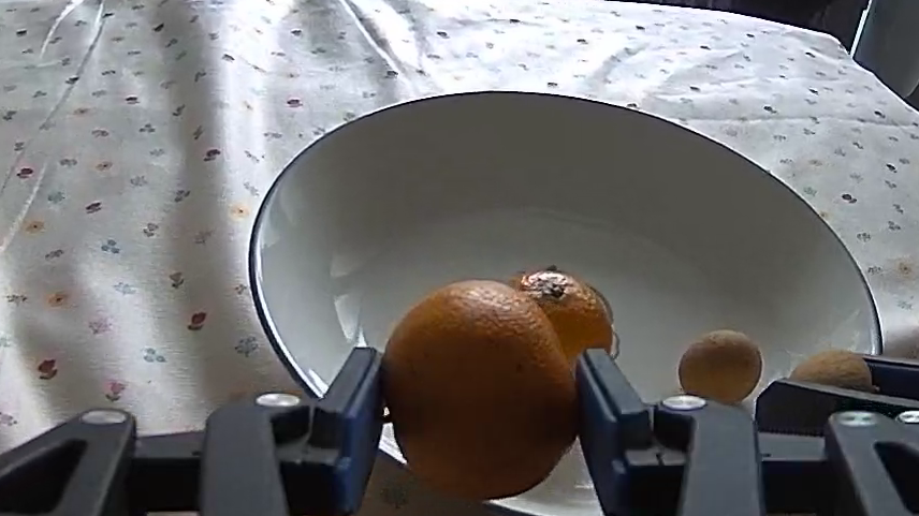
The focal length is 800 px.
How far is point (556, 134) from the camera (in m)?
0.325
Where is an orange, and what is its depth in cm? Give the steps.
Pixel: (481, 387)
Edges: (462, 282), (498, 497)
Size in pixels = √((498 - 462)² + (497 - 282)²) = 218 px
Physical size ≈ 3.8 cm
Distance from the camera = focal length × physical size / size in pixels = 800 × 3.8 / 218 = 13.9 cm
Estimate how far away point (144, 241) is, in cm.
27.9
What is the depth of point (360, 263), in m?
0.269
